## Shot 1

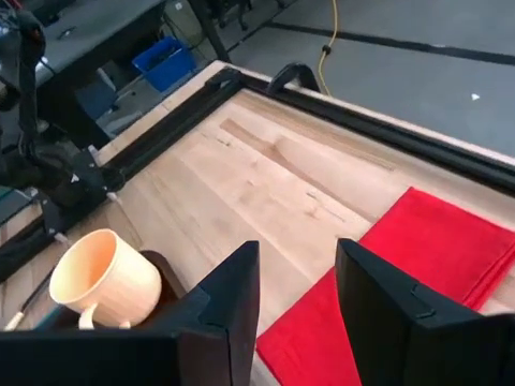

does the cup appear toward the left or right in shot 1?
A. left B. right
A. left
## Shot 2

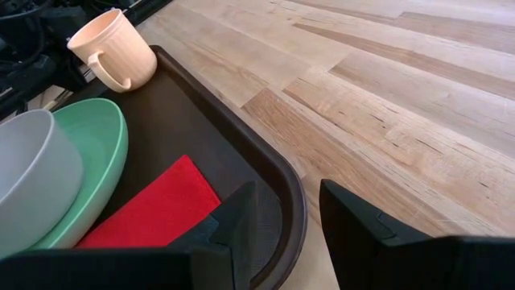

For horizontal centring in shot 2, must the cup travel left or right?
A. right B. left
A. right
